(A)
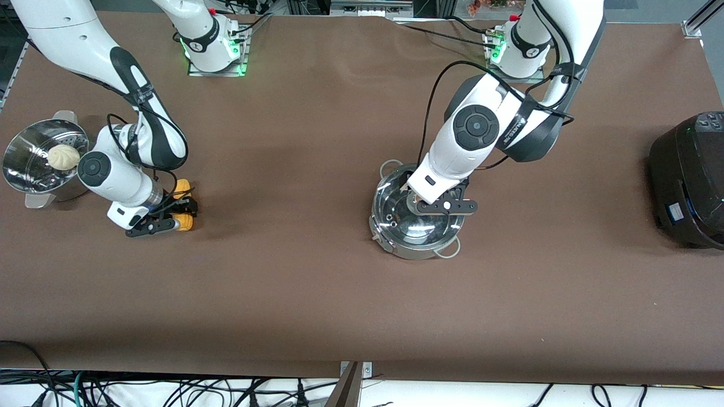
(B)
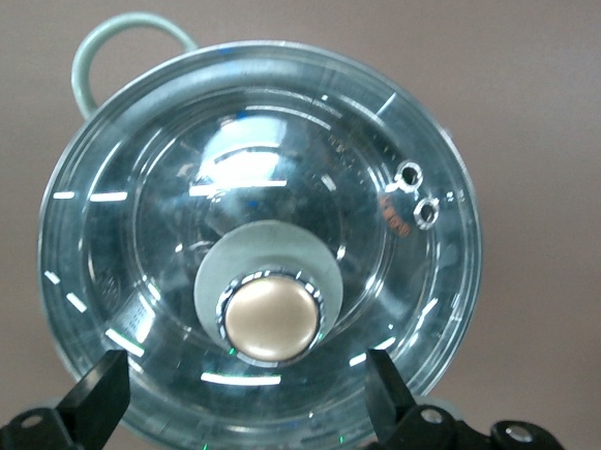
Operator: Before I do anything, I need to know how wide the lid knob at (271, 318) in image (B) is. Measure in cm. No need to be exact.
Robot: 4
